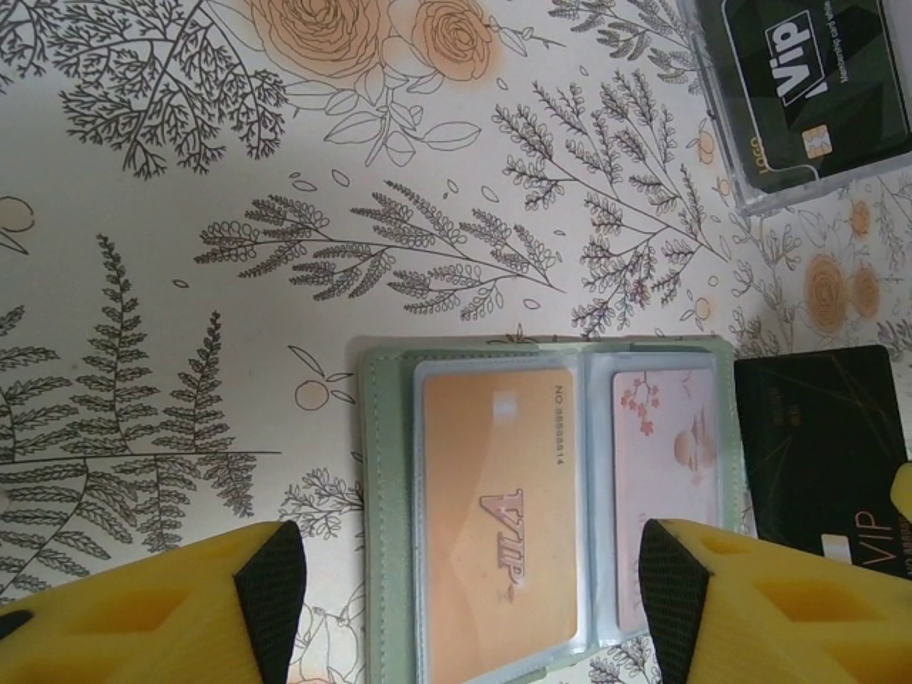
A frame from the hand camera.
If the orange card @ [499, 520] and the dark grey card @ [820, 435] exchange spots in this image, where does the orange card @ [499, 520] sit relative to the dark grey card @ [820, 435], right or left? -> right
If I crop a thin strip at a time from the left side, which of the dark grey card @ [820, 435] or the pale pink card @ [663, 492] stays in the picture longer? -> the dark grey card
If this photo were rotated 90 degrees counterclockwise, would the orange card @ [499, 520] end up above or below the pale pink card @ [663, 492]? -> below
